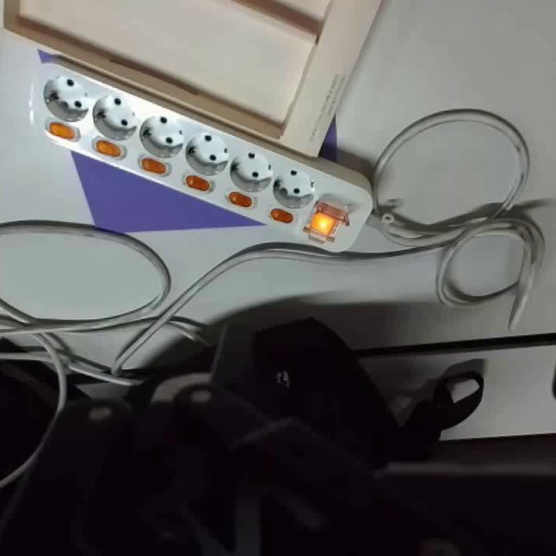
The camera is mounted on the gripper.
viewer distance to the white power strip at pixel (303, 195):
21.3 inches
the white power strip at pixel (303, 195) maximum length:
12.4 inches
